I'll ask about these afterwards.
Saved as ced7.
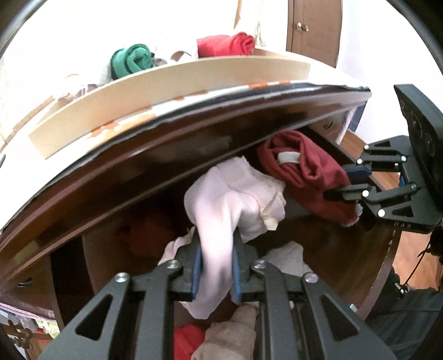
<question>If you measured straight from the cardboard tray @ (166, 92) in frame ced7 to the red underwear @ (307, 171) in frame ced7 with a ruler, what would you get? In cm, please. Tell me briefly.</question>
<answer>Just about 12.3 cm.</answer>
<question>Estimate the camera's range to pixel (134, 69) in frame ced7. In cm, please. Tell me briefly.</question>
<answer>About 14.9 cm.</answer>
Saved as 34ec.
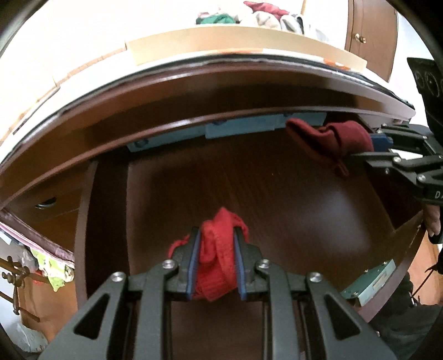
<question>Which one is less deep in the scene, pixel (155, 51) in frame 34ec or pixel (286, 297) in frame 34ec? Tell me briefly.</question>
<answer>Pixel (286, 297) in frame 34ec is nearer.</answer>
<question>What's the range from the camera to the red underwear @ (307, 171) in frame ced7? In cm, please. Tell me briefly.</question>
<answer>It's roughly 12.5 cm from the lens.</answer>
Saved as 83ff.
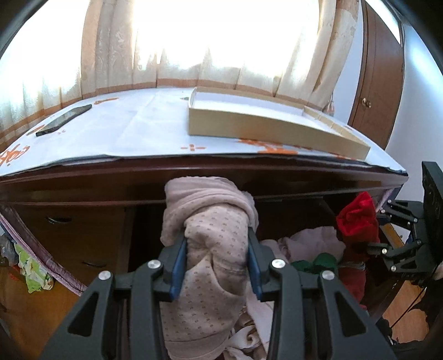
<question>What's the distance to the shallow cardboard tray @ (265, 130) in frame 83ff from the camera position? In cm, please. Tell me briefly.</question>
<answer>The shallow cardboard tray @ (265, 130) in frame 83ff sits about 17.3 cm away.</answer>
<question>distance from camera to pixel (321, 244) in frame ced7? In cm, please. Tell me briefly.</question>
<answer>19.5 cm from the camera.</answer>
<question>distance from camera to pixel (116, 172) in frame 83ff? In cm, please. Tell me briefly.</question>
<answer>That's 12.1 cm.</answer>
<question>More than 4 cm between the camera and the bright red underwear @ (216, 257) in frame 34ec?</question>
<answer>yep</answer>
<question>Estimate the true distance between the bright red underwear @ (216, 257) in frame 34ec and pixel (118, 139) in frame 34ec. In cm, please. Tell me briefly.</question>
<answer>Approximately 10.4 cm.</answer>
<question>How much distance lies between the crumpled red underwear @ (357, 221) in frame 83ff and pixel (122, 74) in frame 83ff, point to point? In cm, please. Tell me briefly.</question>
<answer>About 75.7 cm.</answer>
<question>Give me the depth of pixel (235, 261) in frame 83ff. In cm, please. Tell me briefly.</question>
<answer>About 9.0 cm from the camera.</answer>
